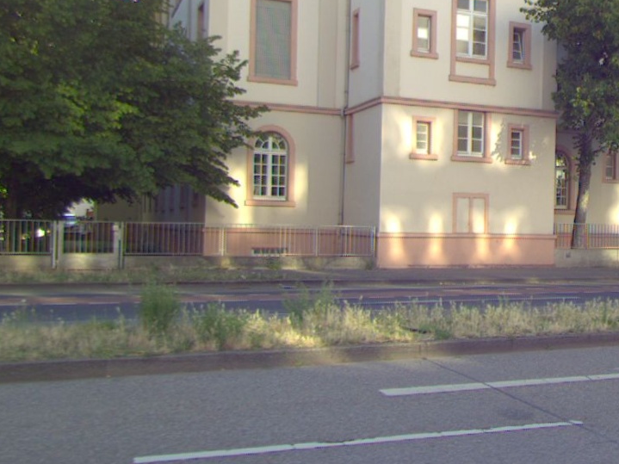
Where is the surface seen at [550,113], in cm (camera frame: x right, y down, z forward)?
(761, -365, 2606)

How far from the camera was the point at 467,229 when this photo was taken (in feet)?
83.2

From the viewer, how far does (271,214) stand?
27842 mm

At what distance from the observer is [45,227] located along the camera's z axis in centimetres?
2806

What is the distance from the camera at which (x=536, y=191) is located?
26.0m

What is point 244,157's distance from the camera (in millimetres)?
27534

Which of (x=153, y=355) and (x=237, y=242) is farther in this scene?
(x=237, y=242)

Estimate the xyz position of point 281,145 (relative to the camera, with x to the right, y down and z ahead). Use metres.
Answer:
(-0.82, -2.67, 27.95)

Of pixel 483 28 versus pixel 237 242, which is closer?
pixel 483 28

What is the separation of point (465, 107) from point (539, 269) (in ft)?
18.1

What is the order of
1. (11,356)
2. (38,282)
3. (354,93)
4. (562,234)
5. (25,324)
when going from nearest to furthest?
(11,356) → (25,324) → (38,282) → (354,93) → (562,234)

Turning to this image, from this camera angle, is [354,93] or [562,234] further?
[562,234]

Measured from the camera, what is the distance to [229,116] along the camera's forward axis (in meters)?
27.4

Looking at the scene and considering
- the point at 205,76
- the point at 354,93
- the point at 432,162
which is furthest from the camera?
the point at 354,93

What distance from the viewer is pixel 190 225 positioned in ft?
96.2

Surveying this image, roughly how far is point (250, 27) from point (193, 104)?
5.58m

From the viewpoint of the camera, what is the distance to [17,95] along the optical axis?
70.1 feet

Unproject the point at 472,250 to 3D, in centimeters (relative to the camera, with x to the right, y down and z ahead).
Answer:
(492, 57, 2546)

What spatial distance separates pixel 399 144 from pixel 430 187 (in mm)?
1521

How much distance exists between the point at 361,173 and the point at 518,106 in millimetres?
5275

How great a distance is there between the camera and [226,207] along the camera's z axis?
2747cm

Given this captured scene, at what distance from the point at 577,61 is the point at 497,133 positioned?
3.25m

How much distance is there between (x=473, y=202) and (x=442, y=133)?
2.23 m
